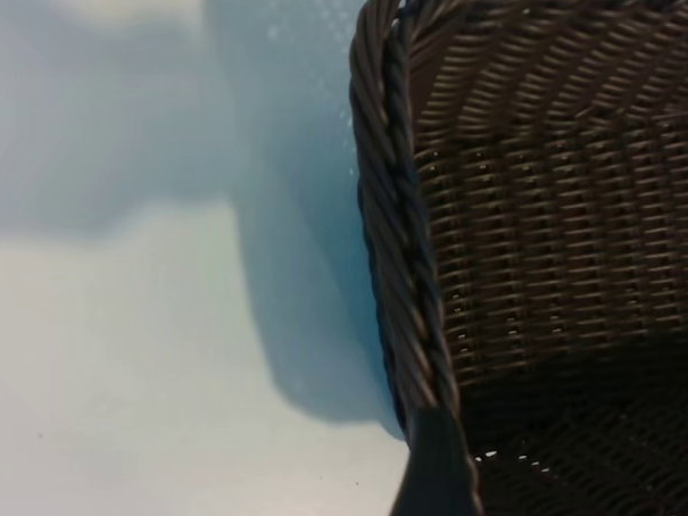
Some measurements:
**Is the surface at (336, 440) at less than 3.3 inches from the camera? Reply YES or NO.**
NO

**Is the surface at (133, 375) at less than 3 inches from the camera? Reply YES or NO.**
NO

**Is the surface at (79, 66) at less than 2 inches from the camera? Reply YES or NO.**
NO

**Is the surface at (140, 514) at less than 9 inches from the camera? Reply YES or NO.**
YES

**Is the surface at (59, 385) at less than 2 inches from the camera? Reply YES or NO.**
NO

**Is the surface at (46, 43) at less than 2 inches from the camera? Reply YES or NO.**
NO

